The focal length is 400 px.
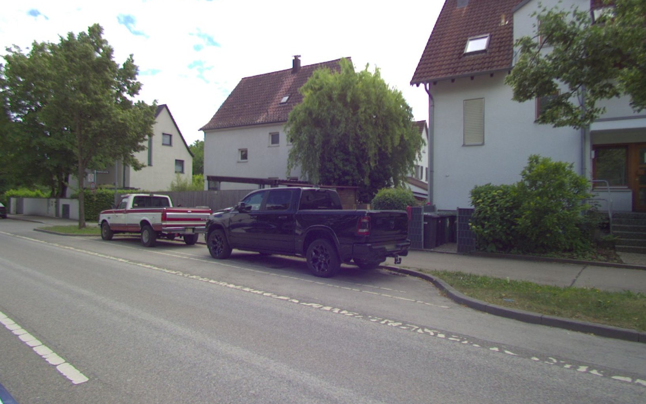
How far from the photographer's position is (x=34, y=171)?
1257 inches

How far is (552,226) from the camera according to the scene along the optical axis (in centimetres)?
1015

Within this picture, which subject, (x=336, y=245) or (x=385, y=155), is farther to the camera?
(x=385, y=155)

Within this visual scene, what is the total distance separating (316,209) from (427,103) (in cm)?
795

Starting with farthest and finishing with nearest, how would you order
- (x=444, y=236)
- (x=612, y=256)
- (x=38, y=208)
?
(x=38, y=208)
(x=444, y=236)
(x=612, y=256)

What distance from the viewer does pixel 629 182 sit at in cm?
1371

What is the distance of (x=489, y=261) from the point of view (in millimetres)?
10073

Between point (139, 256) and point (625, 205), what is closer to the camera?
point (139, 256)

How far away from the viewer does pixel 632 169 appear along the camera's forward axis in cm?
1437

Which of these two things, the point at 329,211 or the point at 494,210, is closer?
the point at 329,211

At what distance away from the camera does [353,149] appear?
18085 mm

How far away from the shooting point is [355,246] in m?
7.93

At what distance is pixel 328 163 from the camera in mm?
17904

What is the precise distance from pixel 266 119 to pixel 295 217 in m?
16.5

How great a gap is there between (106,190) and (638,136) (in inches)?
1418

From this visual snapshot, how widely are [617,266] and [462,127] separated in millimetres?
6956

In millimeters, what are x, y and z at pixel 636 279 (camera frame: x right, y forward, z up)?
(5999, 7948, -1429)

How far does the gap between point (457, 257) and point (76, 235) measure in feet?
51.6

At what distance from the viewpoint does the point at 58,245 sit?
13474 mm

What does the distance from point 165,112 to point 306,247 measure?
121 feet

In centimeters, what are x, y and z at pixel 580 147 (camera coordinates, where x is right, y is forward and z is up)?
(809, 1285, 166)

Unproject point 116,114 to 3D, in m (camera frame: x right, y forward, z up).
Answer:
(-9.72, 18.06, 4.01)

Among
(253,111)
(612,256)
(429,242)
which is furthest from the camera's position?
(253,111)
